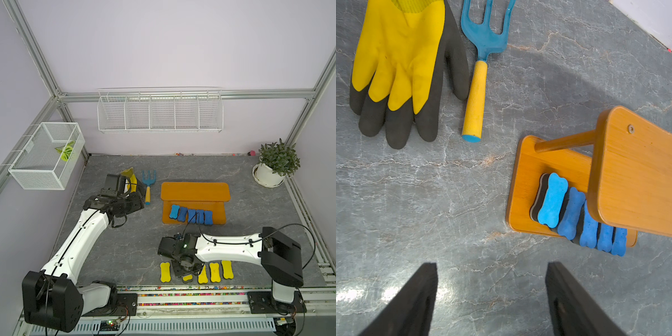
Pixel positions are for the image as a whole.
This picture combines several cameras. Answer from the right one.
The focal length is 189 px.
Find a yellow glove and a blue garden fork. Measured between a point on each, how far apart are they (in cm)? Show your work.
Yellow glove: at (403, 66), depth: about 21.3 cm
Blue garden fork: at (479, 57), depth: about 25.7 cm
Offset across the image: about 9.0 cm
Depth offset = 25.7 - 21.3 = 4.4 cm
Distance = sqrt(offset across the image^2 + depth offset^2) = sqrt(9.0^2 + 4.4^2) = 10.0 cm
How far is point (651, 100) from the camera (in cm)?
43.0
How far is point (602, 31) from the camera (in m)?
0.37
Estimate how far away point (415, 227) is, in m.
0.23
